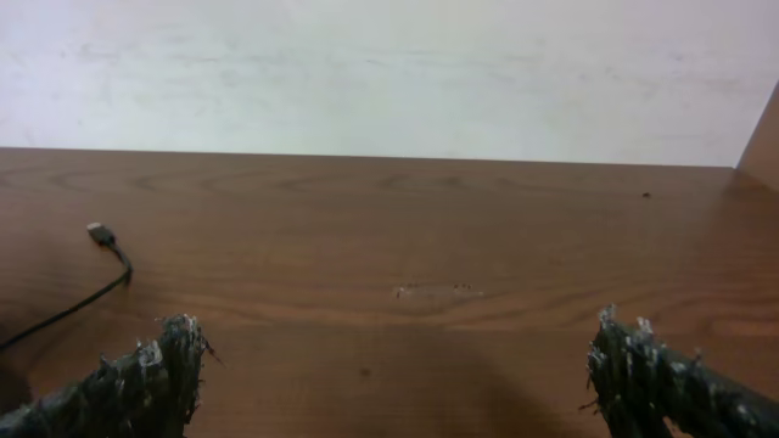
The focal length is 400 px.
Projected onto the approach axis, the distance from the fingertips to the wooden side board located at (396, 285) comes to 234 mm.
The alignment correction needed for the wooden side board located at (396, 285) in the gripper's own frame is 8 mm right and 138 mm down.
